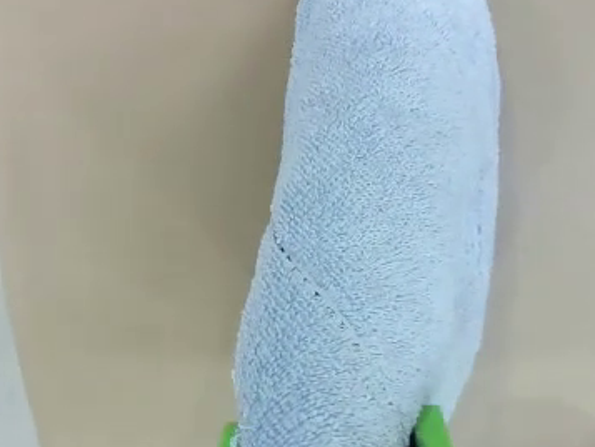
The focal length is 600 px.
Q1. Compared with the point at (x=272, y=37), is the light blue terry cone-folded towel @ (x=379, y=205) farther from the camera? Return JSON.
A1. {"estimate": false}

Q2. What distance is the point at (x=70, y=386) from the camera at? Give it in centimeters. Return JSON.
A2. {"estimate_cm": 29.4}

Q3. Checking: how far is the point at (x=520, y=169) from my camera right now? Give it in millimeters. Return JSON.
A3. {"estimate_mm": 251}

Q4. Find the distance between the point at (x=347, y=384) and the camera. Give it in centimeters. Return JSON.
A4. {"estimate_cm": 12.7}

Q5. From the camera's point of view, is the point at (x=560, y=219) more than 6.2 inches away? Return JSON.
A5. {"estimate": true}

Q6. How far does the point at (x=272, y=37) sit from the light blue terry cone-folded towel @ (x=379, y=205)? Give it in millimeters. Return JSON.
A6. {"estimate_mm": 128}

